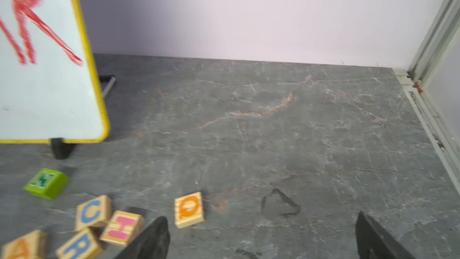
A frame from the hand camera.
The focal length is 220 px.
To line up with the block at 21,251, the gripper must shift left.
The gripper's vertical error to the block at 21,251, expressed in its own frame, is 14.6 cm down.
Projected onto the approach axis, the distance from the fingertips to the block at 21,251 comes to 7.9 cm.
